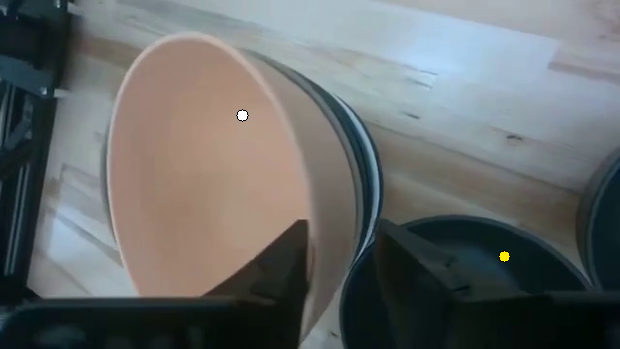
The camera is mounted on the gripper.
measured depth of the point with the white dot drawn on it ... 16.7 cm.
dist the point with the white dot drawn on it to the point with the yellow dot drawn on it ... 20.7 cm.
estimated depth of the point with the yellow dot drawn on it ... 22.6 cm.
